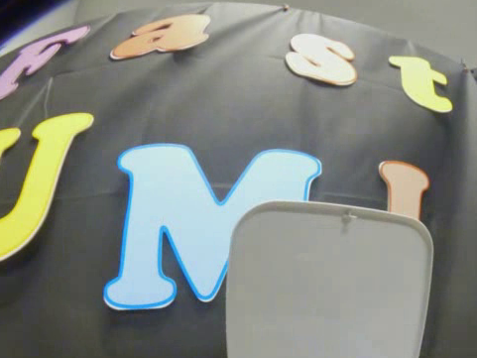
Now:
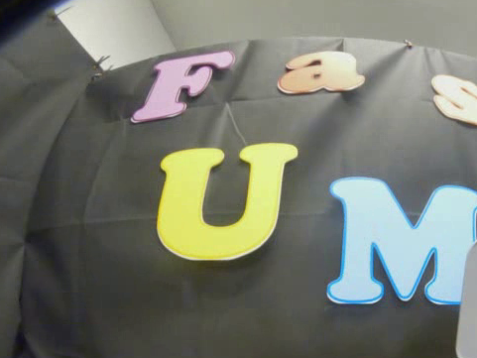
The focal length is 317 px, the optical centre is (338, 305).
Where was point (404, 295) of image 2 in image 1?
[204, 294]
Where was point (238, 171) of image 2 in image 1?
[27, 150]
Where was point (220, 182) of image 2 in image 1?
[7, 167]
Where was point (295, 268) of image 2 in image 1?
[73, 266]
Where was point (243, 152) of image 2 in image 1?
[37, 127]
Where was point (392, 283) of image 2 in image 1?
[187, 278]
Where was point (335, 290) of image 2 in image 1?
[113, 292]
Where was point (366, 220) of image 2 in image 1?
[156, 197]
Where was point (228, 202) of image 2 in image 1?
[8, 190]
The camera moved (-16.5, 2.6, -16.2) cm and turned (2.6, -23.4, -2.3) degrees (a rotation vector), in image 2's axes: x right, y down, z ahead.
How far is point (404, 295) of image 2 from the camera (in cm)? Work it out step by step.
Match in image 1: (204, 294)
Lens distortion: too large to triangulate
Depth ≈ 75.6 cm
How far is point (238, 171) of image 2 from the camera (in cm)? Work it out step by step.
Match in image 1: (27, 150)
Lens distortion: too large to triangulate
Depth ≈ 67.3 cm
